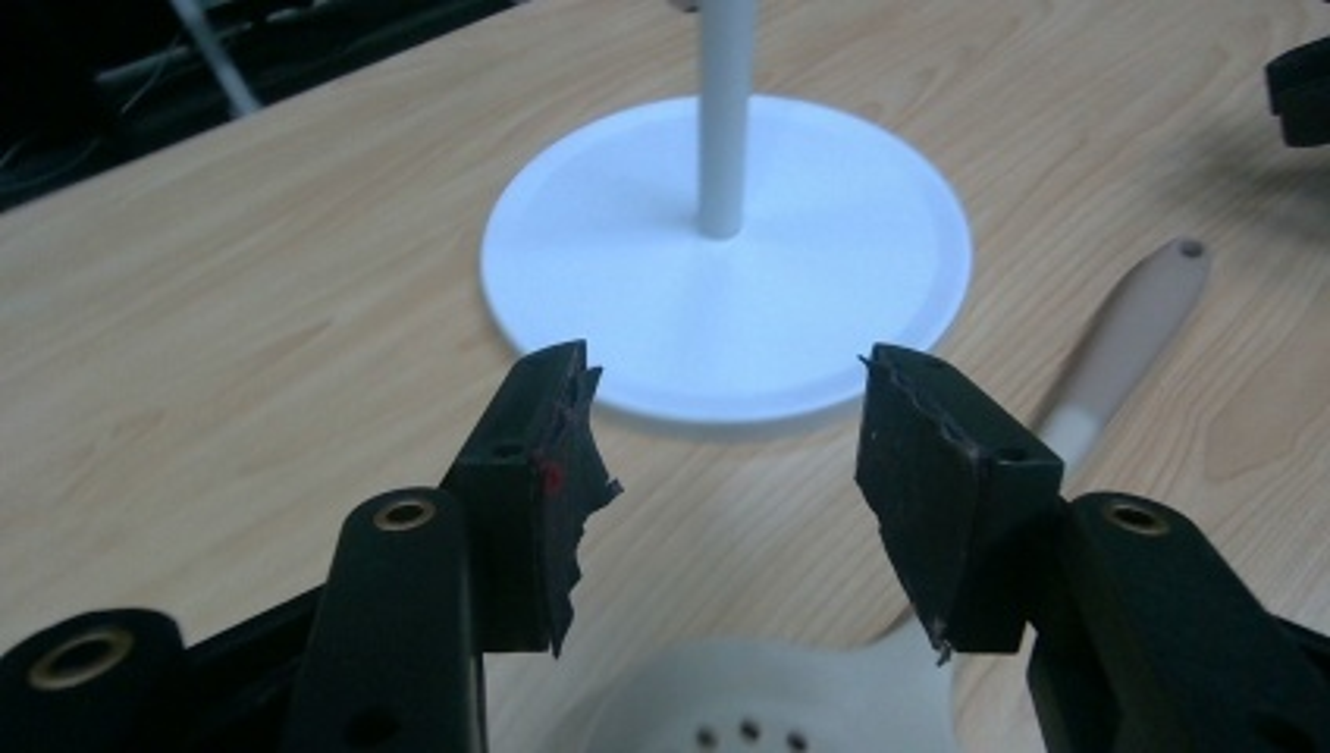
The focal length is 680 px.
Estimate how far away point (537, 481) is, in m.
0.075
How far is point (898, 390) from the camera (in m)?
0.092
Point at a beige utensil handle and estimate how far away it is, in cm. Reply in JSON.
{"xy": [1155, 293], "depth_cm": 25.6}
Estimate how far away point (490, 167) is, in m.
0.355
